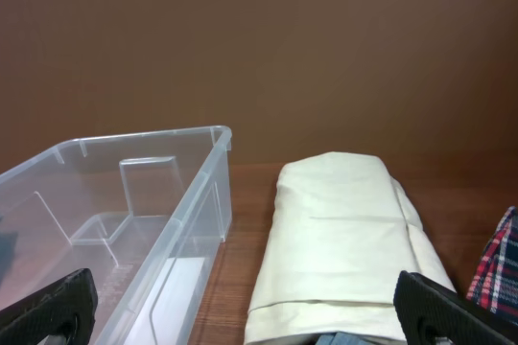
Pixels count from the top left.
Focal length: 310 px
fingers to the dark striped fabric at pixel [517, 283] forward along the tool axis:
14.7 cm
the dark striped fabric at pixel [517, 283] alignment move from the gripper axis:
24.5 cm to the right / 14.2 cm down
